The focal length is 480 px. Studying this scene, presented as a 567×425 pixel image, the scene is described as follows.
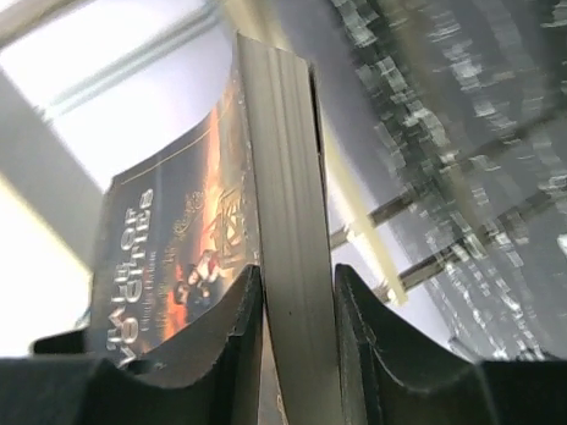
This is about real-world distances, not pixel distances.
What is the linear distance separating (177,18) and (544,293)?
0.788 m

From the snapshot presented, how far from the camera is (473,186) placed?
328 millimetres

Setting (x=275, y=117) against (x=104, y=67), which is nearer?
(x=275, y=117)

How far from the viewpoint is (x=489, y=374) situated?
0.034 m

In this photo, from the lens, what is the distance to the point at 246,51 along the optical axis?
0.137 m

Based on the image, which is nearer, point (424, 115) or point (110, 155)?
point (424, 115)

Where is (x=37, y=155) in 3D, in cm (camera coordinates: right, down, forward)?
(-26.4, -6.1, 52.3)

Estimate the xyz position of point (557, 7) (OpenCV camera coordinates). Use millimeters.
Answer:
(96, -71, 160)

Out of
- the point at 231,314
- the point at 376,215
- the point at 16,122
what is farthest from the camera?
the point at 376,215

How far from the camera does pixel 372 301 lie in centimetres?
10.8

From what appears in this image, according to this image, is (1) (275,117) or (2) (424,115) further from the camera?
(2) (424,115)

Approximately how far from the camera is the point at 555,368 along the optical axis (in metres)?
0.033

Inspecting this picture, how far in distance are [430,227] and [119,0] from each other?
59.4 cm

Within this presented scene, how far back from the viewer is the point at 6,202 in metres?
0.440

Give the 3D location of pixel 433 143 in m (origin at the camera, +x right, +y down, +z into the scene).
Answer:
(0.114, -0.053, 0.358)

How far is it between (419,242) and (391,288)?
0.253 ft

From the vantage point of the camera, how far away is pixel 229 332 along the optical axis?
0.299 feet

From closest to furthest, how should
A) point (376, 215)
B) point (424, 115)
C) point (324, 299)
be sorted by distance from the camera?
point (324, 299) < point (424, 115) < point (376, 215)

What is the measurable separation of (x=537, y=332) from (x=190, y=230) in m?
0.292

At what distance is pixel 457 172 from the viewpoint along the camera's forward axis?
34.4 cm

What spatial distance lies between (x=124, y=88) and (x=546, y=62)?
2.708ft

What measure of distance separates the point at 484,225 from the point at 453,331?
17.14 inches

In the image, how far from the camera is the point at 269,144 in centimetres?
13.8
